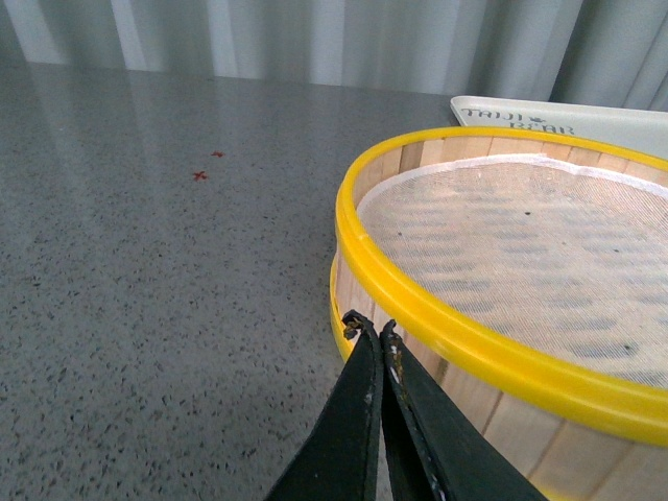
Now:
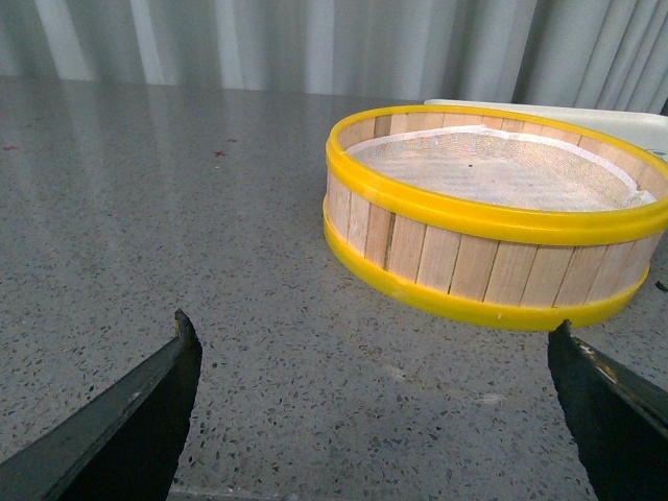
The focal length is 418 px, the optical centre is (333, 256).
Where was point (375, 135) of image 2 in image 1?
[401, 168]
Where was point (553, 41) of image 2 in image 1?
[606, 27]
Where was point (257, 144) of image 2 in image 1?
[248, 160]
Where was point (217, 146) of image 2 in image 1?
[199, 163]
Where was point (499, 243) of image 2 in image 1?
[638, 443]
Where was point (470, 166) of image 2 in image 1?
[527, 214]
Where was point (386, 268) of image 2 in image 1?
hidden
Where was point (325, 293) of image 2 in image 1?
hidden
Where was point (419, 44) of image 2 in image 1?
[445, 29]
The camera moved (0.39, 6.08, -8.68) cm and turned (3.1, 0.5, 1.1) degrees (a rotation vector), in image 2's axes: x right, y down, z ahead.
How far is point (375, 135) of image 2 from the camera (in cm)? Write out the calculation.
Same point in image 1: (401, 168)
Lens distortion: small
Corrected for the turn = (401, 168) rotated by (-3.1, -0.5, -1.1) degrees = (395, 190)
Shift in y = 190 - 135 = 55 px
Pixels from centre = 190 - 256 = -66 px
Depth = (focal length · move down - pixels from centre · move ahead) / shift = (418 · 6.08 - (-66) · (-8.68)) / 55 = (2541.44 - 572.88) / 55 = 1968.56 / 55 = 35.8 cm
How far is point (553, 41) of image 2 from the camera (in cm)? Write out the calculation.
Same point in image 1: (606, 27)
Lens distortion: small
Corrected for the turn = (606, 27) rotated by (-3.1, -0.5, -1.1) degrees = (589, 52)
Shift in x = 589 - 553 = 36 px
Pixels from centre = 589 - 333 = 256 px
Depth = (focal length · move right - pixels from centre · move ahead) / shift = (418 · 0.39 - 256 · (-8.68)) / 36 = (163.02 - (-2222.08)) / 36 = 2385.1 / 36 = 66.3 cm
